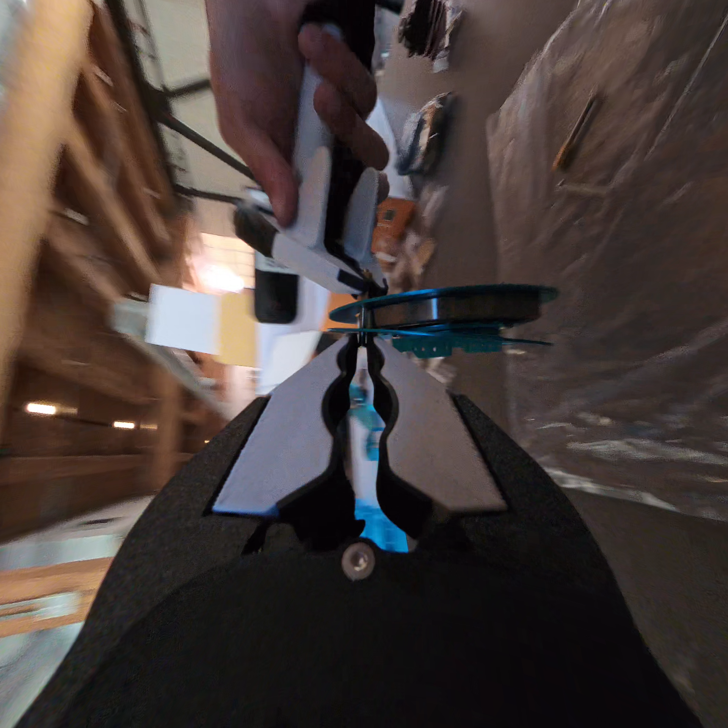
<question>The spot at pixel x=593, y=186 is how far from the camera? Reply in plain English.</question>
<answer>Looking through the camera, the spot at pixel x=593, y=186 is about 0.188 m away.</answer>
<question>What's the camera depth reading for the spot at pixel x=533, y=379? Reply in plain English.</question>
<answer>The spot at pixel x=533, y=379 lies at roughly 0.226 m from the camera.</answer>
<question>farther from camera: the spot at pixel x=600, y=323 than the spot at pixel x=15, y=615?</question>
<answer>no</answer>
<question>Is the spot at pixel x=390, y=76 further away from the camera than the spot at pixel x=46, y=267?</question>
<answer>no</answer>
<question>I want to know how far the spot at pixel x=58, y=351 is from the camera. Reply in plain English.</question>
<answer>The spot at pixel x=58, y=351 lies at roughly 3.407 m from the camera.</answer>
